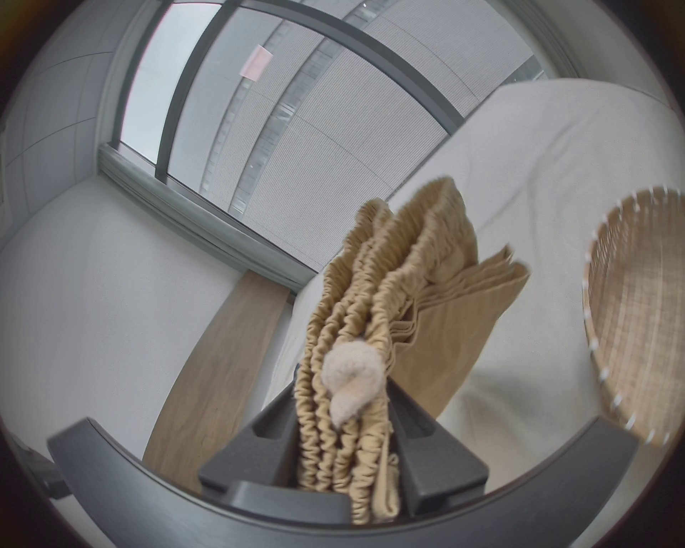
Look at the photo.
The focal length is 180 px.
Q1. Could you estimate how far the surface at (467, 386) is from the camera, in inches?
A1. 8.9

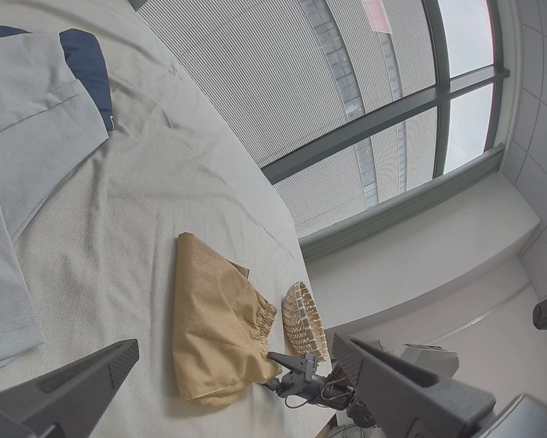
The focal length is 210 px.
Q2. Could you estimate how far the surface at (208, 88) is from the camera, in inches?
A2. 41.1

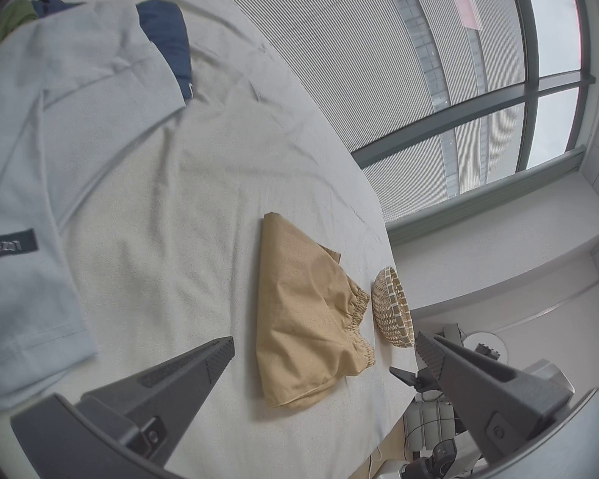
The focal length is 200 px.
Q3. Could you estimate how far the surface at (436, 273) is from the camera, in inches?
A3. 67.2

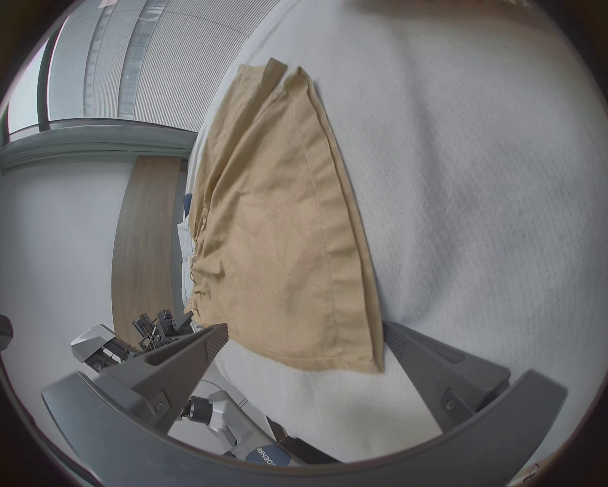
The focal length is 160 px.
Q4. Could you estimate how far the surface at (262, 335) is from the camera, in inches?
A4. 6.5

